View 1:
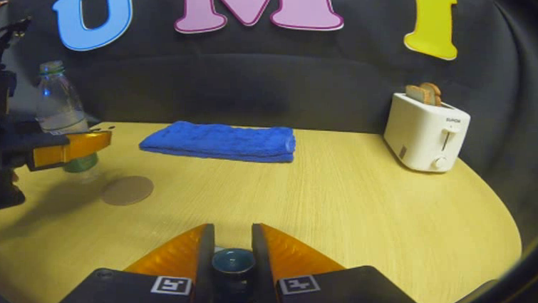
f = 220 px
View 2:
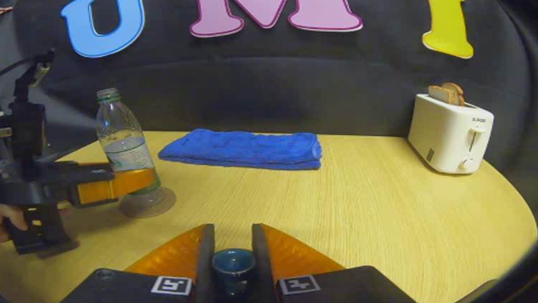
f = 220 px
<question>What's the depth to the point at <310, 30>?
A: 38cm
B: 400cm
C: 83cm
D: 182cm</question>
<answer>A</answer>
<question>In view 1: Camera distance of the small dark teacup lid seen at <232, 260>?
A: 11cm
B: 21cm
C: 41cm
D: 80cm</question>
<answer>A</answer>
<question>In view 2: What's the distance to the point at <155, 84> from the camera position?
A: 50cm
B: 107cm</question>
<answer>A</answer>
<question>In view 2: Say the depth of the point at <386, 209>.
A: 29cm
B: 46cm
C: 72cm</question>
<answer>A</answer>
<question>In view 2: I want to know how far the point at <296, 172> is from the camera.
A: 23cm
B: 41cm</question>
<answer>B</answer>
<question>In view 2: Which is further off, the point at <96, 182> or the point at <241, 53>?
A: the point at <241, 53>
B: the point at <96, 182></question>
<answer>A</answer>
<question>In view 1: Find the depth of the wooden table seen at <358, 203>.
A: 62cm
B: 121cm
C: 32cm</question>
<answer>C</answer>
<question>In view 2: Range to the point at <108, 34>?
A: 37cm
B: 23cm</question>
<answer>A</answer>
